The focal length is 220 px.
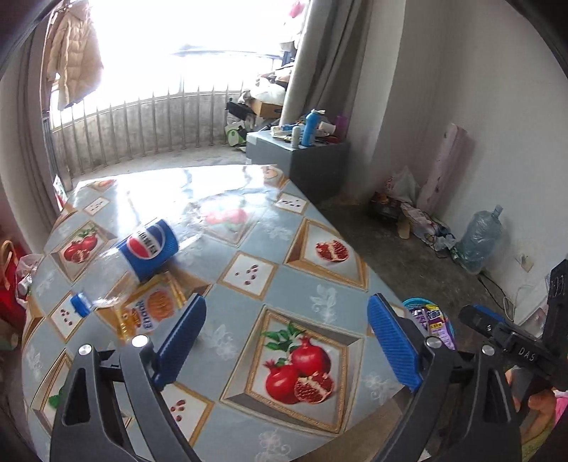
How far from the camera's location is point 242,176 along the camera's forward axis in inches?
20.20

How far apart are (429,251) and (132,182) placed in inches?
59.21

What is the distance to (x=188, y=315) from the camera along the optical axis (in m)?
0.09

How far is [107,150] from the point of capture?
4.926 feet

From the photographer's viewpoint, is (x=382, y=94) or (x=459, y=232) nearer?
(x=382, y=94)

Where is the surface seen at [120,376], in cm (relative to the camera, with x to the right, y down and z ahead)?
(-6.2, 5.1, 5.3)

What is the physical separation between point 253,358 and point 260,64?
2.43 metres

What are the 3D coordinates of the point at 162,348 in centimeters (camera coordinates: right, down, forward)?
(-4.6, 4.1, 6.7)

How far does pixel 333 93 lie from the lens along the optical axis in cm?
122.3

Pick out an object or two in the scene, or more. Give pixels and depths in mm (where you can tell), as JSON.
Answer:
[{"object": "clear Pepsi bottle", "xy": [142, 256]}, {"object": "orange snack wrapper", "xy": [149, 309], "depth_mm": 220}]

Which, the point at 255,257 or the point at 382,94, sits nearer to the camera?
the point at 255,257

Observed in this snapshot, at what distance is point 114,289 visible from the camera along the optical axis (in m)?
0.24

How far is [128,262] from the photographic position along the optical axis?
0.22m

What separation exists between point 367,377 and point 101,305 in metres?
0.35

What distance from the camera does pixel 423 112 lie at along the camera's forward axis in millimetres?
1149

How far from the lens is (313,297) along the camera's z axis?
286mm

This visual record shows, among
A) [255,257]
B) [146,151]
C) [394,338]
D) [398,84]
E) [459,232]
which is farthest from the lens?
[146,151]

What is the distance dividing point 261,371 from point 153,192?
43.1 cm
